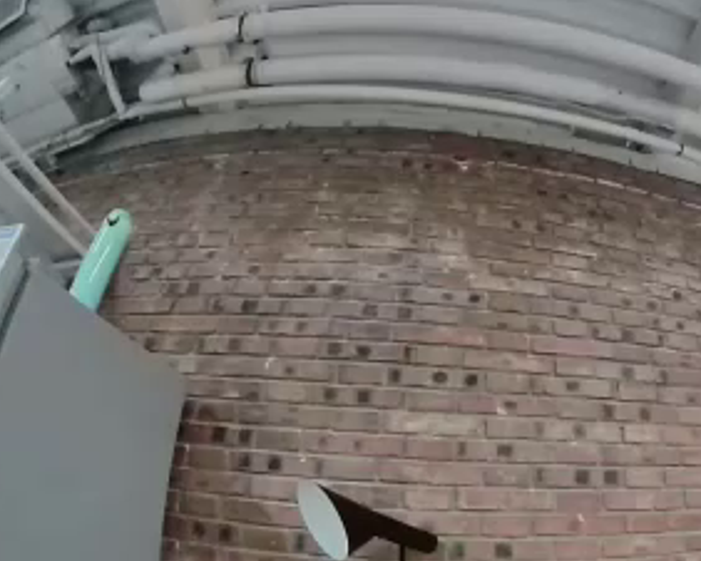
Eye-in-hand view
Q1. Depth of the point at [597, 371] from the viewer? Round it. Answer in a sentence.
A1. Looking through the camera, the point at [597, 371] is about 81cm away.

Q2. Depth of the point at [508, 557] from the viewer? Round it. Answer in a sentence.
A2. Looking through the camera, the point at [508, 557] is about 61cm away.

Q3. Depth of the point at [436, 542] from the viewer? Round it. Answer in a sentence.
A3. Looking through the camera, the point at [436, 542] is about 65cm away.

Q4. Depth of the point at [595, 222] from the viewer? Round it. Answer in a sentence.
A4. Looking through the camera, the point at [595, 222] is about 110cm away.

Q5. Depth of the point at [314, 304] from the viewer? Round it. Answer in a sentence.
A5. Looking through the camera, the point at [314, 304] is about 108cm away.

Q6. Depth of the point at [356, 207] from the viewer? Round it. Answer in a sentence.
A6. Looking through the camera, the point at [356, 207] is about 126cm away.

